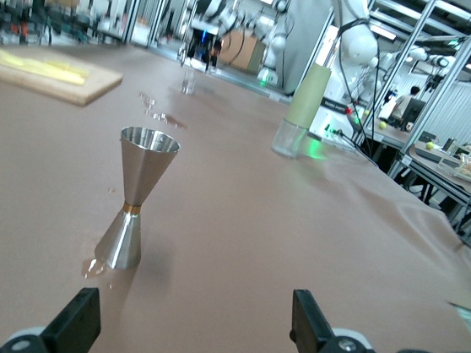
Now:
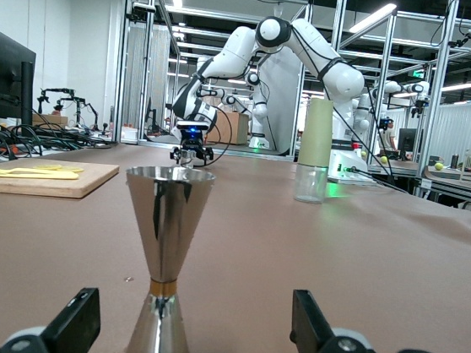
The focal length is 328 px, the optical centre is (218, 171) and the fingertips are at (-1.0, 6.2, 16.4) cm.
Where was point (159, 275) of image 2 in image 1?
[130, 200]
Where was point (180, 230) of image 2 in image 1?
[148, 178]
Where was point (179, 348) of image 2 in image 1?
[134, 246]
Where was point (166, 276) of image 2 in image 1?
[135, 202]
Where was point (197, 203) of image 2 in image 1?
[163, 165]
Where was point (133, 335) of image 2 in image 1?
[107, 231]
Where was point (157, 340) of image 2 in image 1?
[121, 238]
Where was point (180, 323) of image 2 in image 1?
[138, 232]
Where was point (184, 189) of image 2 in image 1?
[155, 156]
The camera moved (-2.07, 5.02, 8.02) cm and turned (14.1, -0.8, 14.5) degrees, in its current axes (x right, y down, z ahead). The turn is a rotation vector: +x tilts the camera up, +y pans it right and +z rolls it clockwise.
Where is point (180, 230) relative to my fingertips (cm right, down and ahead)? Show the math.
Match in image 1: (148, 178)
Lens distortion: small
With the camera's turn undone = (148, 178) rotated by (-14.1, 0.8, -14.5) degrees = (164, 278)
Shift in y = 278 − 230 = 48 px
Pixels from centre = 278 − 171 = 107 px
Depth = (focal length × move down − pixels from centre × move ahead) / shift = (328 × 5.02 − 107 × 8.02) / 48 = (1646.56 − 858.14) / 48 = 788.42 / 48 = 16.4 cm
Right of the camera = (x − centre x) × depth / focal length = (180 − 218) × 16.4 / 328 = -1.9 cm
Down from the camera = (y − centre y) × depth / focal length = (230 − 171) × 16.4 / 328 = 2.9 cm
From the fingertips = (right, down, depth) − fingertips = (-1.9, 2.9, 16.4) − (-1.0, 6.2, 16.4) = (-0.9, -3.3, 0.0) cm
Would the fingertips close on that exact spot? no
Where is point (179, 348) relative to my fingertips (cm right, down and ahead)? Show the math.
Match in image 1: (134, 246)
Lens distortion: small
With the camera's turn undone = (134, 246) rotated by (-14.1, 0.8, -14.5) degrees = (165, 358)
Shift in x = 165 − 179 = -14 px
Pixels from centre = 165 − 218 = -53 px
Depth = (focal length × move right − pixels from centre × move ahead) / shift = (328 × (-2.07) − (-53) × 8.02) / (-14) = (-678.96 − (-425.06)) / (-14) = -253.9 / (-14) = 18.1 cm
Right of the camera = (x − centre x) × depth / focal length = (179 − 218) × 18.1 / 328 = -2.2 cm
Down from the camera = (y − centre y) × depth / focal length = (348 − 171) × 18.1 / 328 = 9.8 cm
From the fingertips = (right, down, depth) − fingertips = (-2.2, 9.8, 18.1) − (-1.0, 6.2, 16.4) = (-1.2, 3.6, 1.7) cm
Would the fingertips close on that exact spot? no
